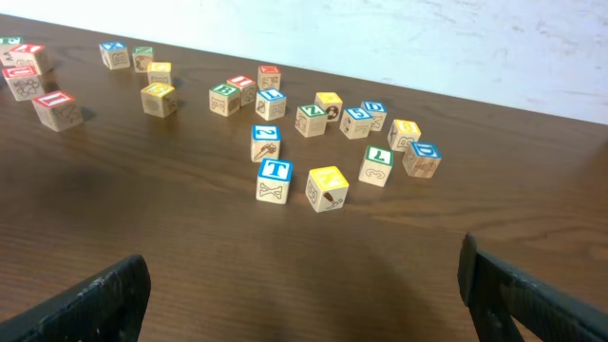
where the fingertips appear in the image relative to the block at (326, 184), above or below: below
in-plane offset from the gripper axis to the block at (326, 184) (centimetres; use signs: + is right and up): [+2.2, -6.0]
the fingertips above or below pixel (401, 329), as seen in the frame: above
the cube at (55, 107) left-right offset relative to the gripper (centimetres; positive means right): -25.9
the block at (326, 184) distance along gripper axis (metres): 0.181
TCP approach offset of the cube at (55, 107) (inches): 9.6
